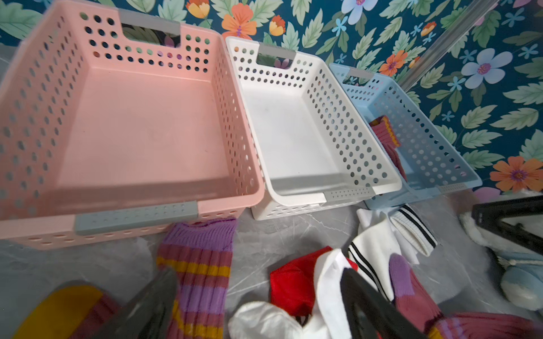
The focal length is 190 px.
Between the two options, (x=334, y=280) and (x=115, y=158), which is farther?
(x=115, y=158)

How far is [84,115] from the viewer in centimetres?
25.1

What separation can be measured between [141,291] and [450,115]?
2.704 feet

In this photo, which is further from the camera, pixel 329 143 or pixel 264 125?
pixel 329 143

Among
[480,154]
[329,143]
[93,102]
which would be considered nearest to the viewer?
[93,102]

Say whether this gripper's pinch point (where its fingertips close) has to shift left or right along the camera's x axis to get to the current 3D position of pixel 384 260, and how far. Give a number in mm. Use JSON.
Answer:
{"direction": "right", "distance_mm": 171}

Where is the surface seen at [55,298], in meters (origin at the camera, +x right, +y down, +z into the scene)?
(-0.166, 0.096, 0.151)

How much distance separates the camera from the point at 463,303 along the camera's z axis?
0.300 meters

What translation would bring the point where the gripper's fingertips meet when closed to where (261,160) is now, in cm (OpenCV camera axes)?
(-0.1, -6.0, 10.9)

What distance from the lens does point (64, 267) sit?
0.175 m

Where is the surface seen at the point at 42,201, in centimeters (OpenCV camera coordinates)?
(-21.1, 2.8, 18.1)

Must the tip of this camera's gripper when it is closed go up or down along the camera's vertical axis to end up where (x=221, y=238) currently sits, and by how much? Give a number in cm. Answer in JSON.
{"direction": "down", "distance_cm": 2.4}

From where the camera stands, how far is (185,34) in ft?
0.984

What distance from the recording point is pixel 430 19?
49.8cm

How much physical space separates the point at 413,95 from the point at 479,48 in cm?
17.0

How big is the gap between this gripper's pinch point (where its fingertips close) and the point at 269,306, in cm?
12.3

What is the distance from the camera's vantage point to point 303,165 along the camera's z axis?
1.104 feet

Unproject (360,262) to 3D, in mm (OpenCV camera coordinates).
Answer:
(143, 124, 274)

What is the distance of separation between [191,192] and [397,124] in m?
0.490

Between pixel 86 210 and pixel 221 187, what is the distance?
0.473 feet

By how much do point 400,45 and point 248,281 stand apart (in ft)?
2.257

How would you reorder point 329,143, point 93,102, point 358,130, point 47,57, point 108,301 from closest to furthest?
point 108,301
point 47,57
point 93,102
point 358,130
point 329,143

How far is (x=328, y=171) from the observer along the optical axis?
34.9cm

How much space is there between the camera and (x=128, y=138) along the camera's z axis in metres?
0.255

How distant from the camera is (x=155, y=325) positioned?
0.074 metres

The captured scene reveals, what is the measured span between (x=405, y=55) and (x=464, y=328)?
636 mm
